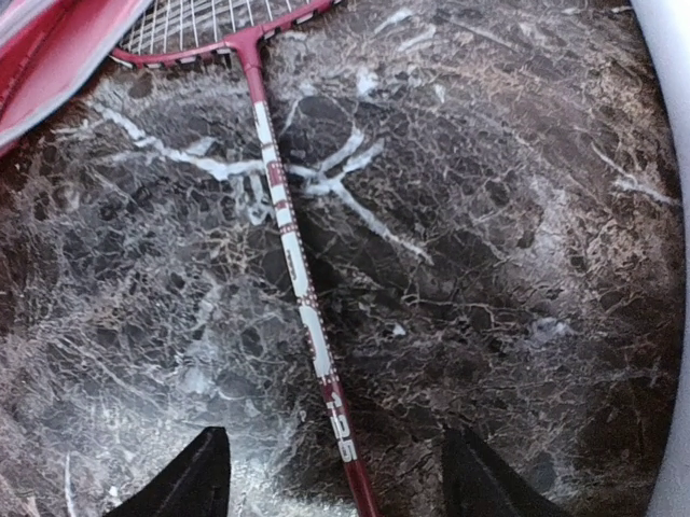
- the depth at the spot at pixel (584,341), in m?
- Depth: 0.11 meters.
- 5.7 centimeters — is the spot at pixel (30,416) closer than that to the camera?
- No.
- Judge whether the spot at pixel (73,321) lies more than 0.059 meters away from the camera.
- Yes.
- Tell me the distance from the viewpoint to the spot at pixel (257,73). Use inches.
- About 6 inches from the camera.
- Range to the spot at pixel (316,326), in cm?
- Close to 12 centimeters.
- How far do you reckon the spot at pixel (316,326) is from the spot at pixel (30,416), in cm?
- It's about 17 centimeters.
